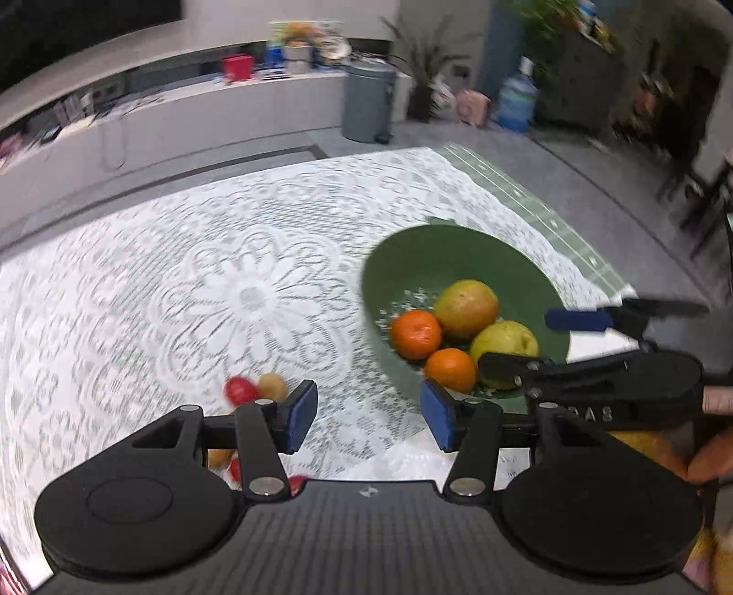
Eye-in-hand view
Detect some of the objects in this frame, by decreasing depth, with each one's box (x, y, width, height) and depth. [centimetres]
pink bag: [456, 90, 33, 36], 192.5 cm
blue water jug: [495, 57, 43, 76], 192.4 cm
potted plant: [382, 15, 99, 107], 162.3 cm
grey trash can: [341, 60, 56, 84], 138.9 cm
red box: [223, 55, 31, 27], 128.9 cm
green bowl: [361, 222, 208, 191], 36.0 cm
orange fruit: [434, 280, 65, 61], 31.2 cm
orange fruit: [390, 310, 52, 51], 30.4 cm
orange fruit: [424, 348, 53, 46], 27.8 cm
brown round fruit: [257, 373, 31, 29], 27.4 cm
red fruit: [224, 377, 37, 30], 26.4 cm
brown round fruit: [208, 449, 27, 21], 23.1 cm
red fruit: [228, 458, 13, 26], 22.5 cm

